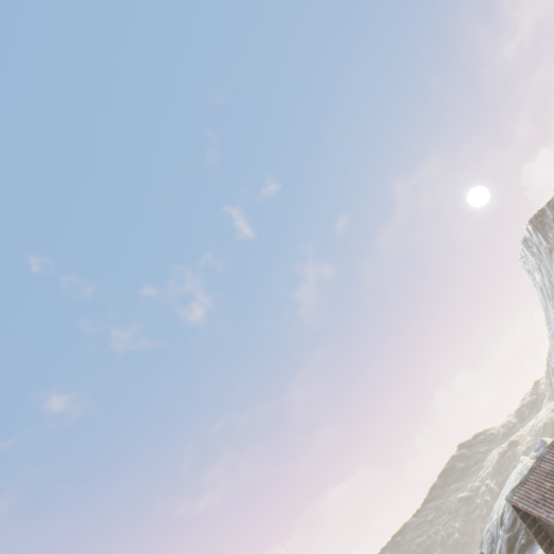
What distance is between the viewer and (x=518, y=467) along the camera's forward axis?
1214 inches

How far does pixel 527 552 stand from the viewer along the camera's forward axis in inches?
951

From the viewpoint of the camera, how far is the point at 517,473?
30404 mm

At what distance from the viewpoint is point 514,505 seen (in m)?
14.8

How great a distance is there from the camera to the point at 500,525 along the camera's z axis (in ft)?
91.6

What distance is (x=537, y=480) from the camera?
47.9 ft

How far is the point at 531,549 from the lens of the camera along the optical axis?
78.5ft

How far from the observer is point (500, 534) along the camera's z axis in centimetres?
2771
